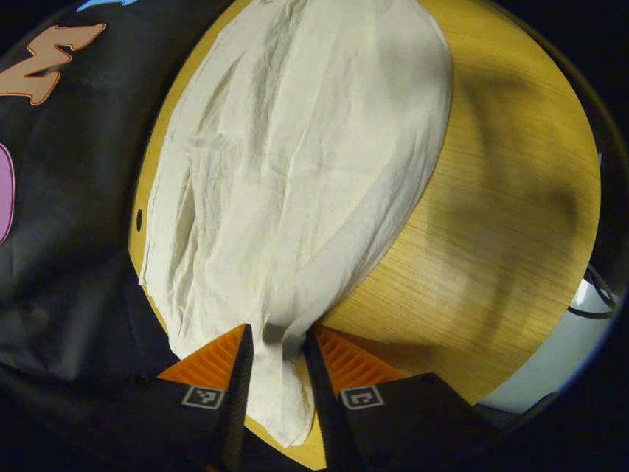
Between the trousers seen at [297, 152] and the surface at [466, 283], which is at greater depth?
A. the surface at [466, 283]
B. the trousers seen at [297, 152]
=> B
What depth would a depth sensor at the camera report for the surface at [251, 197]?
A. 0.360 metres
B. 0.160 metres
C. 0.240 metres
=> B
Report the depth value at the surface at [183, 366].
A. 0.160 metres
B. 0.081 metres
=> B
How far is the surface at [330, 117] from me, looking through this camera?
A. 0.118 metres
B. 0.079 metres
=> A
